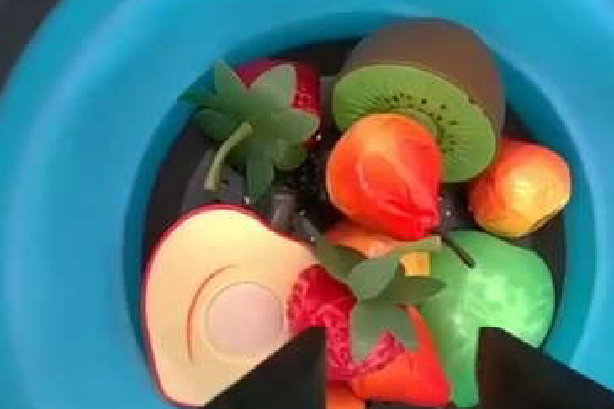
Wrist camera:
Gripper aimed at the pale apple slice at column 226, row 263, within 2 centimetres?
No
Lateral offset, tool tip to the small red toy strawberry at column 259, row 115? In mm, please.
36 millimetres left.
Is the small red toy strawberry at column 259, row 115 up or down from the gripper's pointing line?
It's up.
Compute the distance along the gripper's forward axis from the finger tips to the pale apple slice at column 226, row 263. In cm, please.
4.1 centimetres or so.
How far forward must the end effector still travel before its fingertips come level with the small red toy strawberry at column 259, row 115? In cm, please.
That'd be 5.7 centimetres.
